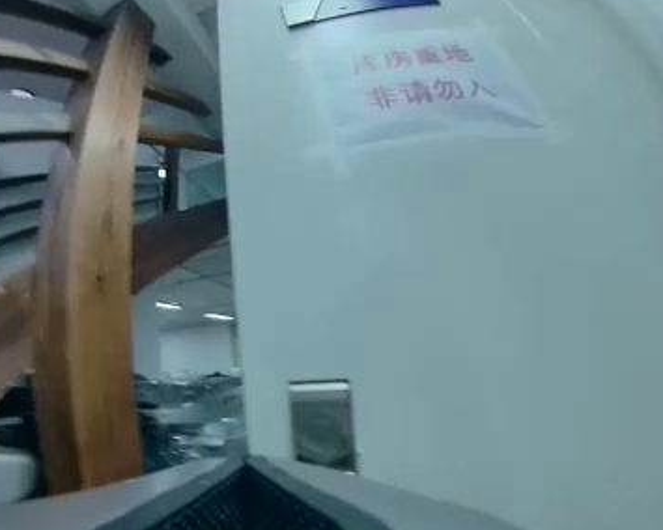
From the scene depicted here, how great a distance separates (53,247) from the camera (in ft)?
1.186

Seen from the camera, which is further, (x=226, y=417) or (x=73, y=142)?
(x=226, y=417)

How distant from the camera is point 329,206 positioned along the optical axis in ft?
1.101

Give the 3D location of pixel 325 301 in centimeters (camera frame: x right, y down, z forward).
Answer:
(-0.5, 3.9, 30.6)

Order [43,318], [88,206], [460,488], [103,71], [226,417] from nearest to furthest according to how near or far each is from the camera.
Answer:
[460,488]
[43,318]
[88,206]
[103,71]
[226,417]

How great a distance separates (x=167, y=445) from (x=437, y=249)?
0.936 metres

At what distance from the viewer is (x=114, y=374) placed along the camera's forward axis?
381 millimetres

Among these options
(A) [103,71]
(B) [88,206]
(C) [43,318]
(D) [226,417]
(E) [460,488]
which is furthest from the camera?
(D) [226,417]

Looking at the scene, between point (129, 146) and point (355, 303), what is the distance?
63.6 centimetres

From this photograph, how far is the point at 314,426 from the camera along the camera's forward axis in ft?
0.882

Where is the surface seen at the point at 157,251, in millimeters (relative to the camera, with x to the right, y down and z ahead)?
(-546, -61, 793)

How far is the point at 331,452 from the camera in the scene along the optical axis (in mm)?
260

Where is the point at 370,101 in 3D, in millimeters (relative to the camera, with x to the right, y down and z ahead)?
(60, -216, 371)

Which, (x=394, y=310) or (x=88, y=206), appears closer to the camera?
(x=394, y=310)

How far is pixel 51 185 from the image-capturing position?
406 mm

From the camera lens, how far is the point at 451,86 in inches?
14.51

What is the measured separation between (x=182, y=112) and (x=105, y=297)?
1186mm

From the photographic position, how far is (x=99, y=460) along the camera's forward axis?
291 mm

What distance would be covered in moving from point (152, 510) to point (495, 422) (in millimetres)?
316

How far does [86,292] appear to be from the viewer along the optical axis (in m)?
0.365

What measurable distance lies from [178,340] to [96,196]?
2.873 metres

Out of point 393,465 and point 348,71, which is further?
point 348,71

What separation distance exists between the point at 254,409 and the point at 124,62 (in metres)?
0.895
